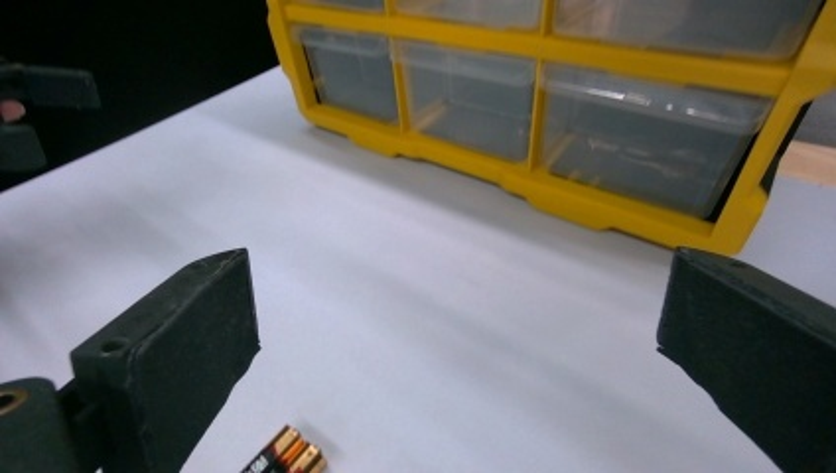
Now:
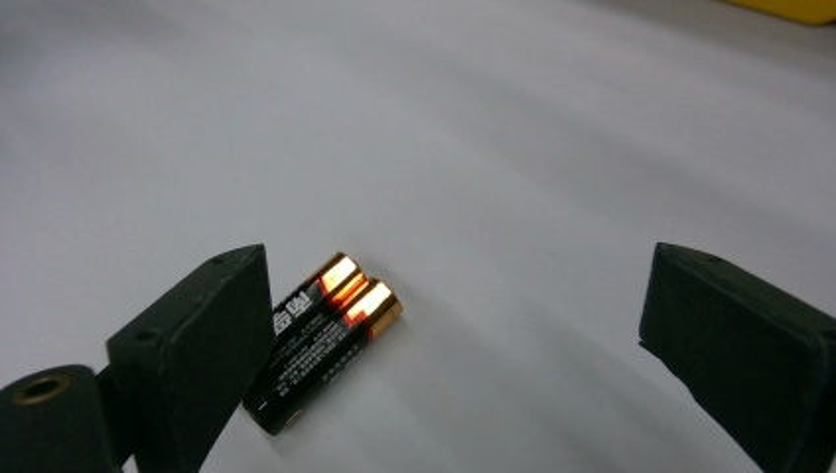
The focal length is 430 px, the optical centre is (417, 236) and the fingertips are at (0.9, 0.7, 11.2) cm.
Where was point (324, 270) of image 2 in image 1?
[276, 440]
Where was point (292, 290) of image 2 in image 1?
[255, 455]
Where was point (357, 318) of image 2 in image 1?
[296, 471]
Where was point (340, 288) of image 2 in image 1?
[285, 451]
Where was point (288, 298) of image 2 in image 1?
[252, 461]
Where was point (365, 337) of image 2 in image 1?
out of view
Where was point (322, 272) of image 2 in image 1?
[274, 441]
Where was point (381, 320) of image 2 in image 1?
[312, 471]
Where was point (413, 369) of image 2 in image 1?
out of view
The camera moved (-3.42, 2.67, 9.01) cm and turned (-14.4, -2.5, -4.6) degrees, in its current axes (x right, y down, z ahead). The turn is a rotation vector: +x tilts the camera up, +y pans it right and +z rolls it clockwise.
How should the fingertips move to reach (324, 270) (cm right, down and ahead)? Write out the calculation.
Match in image 1: (276, 440)
Lens distortion: small
Without the rotation = (276, 440) rotated by (14.4, 2.5, 4.6) degrees = (296, 308)
Shift in y = 308 - 270 = 38 px
Pixels from centre = 308 - 236 = 72 px
Depth = (focal length · move down - pixels from centre · move ahead) / shift = (430 · 2.67 - 72 · 9.01) / 38 = (1148.1 - 648.72) / 38 = 499.38 / 38 = 13.1 cm
Right of the camera = (x - centre x) · depth / focal length = (324 - 417) · 13.1 / 430 = -2.8 cm
Down from the camera = (y - centre y) · depth / focal length = (270 - 236) · 13.1 / 430 = 1.0 cm
From the fingertips = (right, down, depth) - fingertips = (-2.8, 1.0, 13.1) - (0.9, 0.7, 11.2) = (-3.7, 0.3, 1.9) cm
Is that point where the fingertips would close? no
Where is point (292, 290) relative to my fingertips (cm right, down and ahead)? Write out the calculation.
Match in image 1: (255, 455)
Lens distortion: small, but the shift is too small to rely on once the turn is undone
Depth by eye ≈ 12.8 cm
Right of the camera = (x - centre x) · depth / focal length = (292 - 417) · 12.8 / 430 = -3.7 cm
Down from the camera = (y - centre y) · depth / focal length = (290 - 236) · 12.8 / 430 = 1.6 cm
From the fingertips = (right, down, depth) - fingertips = (-3.7, 1.6, 12.8) - (0.9, 0.7, 11.2) = (-4.6, 0.9, 1.6) cm
Is that point where the fingertips would close? maybe
